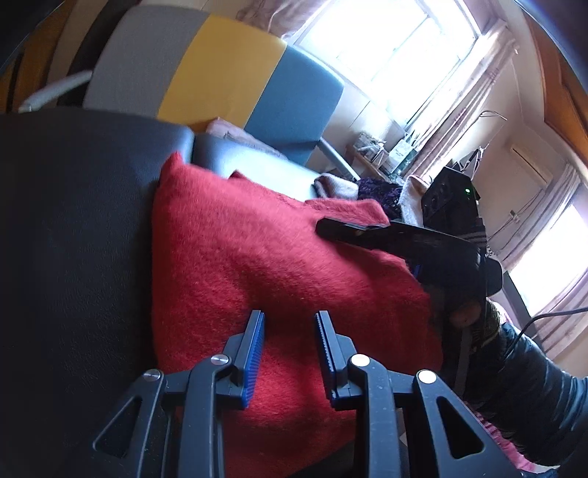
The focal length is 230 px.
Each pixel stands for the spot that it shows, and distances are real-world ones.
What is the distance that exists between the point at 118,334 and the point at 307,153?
3.622 feet

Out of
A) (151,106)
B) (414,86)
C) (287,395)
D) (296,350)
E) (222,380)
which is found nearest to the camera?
(222,380)

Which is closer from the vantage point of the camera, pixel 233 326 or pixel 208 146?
pixel 233 326

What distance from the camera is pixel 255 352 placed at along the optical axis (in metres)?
0.10

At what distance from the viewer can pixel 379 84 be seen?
1.11 meters

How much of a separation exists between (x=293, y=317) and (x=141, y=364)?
0.11 m

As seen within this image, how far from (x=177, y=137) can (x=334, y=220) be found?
0.33 m

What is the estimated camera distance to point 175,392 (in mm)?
64

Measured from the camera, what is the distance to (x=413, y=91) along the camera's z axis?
1193 millimetres

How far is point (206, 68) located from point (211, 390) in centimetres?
99.7

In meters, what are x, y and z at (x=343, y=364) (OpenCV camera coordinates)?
(0.021, 0.043, 0.081)

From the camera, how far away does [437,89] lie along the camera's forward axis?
1150 mm

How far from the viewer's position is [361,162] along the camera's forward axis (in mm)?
1333

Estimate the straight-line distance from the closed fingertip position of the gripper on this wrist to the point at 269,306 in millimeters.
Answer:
13

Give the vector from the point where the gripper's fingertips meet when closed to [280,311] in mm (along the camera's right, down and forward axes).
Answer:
(-5, -1, 2)

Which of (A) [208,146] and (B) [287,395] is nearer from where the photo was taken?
(B) [287,395]

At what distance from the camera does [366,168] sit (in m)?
1.33

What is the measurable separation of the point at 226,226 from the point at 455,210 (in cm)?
18.3

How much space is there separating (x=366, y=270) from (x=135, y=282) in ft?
0.59

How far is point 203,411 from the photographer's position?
0.05 m

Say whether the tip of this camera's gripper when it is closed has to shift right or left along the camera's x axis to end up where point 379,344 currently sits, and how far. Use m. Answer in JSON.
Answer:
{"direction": "right", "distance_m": 0.060}

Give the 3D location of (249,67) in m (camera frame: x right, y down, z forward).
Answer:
(-0.164, -0.761, 0.674)

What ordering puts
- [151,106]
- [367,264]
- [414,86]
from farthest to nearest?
1. [414,86]
2. [151,106]
3. [367,264]

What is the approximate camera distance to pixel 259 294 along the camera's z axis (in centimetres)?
13.3

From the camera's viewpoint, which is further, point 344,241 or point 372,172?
point 372,172

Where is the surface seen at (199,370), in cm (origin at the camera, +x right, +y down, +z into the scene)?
(-3.4, 4.4, 7.3)

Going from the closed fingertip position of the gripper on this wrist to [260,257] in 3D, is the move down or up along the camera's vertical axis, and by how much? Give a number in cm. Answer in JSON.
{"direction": "up", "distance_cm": 3.3}
